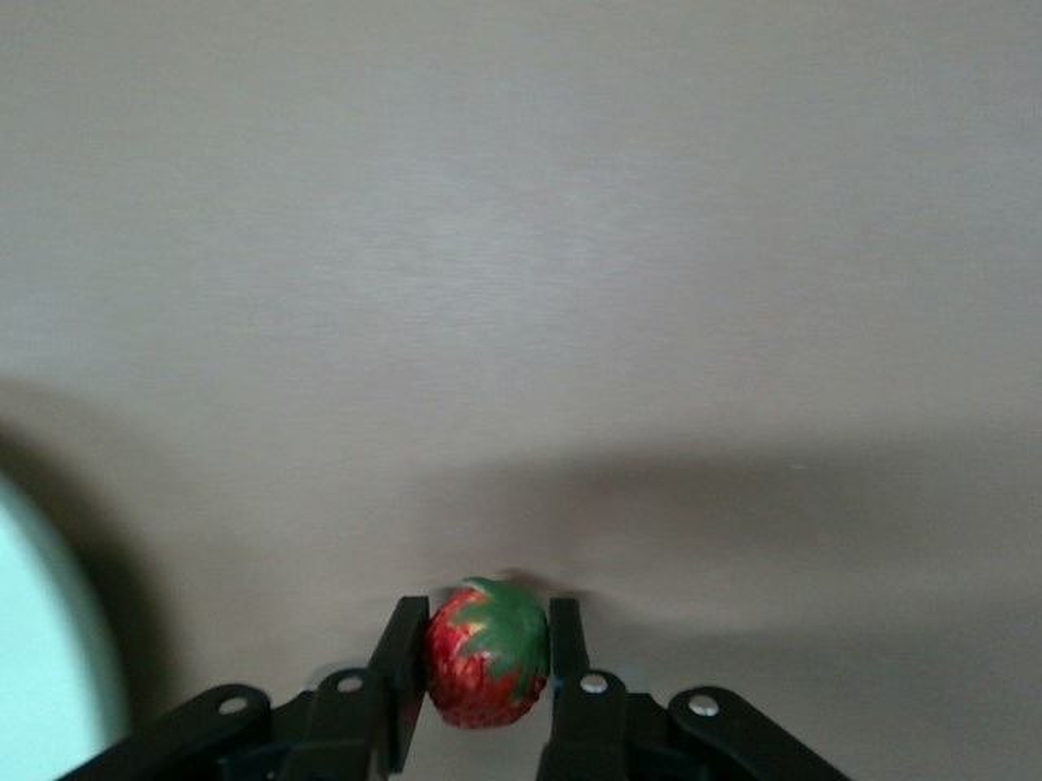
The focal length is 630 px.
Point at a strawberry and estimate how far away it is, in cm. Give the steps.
Pixel: (484, 676)
Endpoints: (487, 580), (487, 728)
Size in the image = 728 - 580 = 148 px
Real size ≈ 3.1 cm
Distance = focal length × real size / size in the image = 630 × 3.1 / 148 = 13.2 cm
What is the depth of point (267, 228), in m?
0.174
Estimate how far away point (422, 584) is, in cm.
17.4
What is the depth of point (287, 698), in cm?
18.1
